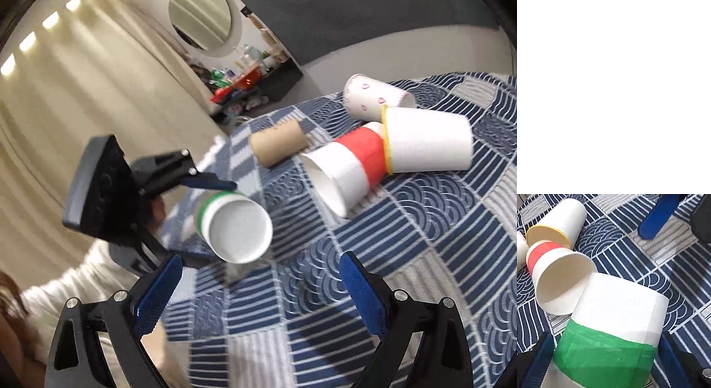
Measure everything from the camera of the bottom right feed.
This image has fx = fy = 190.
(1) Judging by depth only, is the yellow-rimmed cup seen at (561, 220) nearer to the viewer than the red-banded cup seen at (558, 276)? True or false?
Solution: false
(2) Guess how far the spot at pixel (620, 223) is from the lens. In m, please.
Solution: 0.285 m
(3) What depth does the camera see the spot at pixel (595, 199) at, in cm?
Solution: 34.7 cm
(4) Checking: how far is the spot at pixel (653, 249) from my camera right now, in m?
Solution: 0.241 m
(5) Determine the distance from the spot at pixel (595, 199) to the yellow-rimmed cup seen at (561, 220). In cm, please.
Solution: 14.0 cm
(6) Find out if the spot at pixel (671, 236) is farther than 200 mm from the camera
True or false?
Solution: true
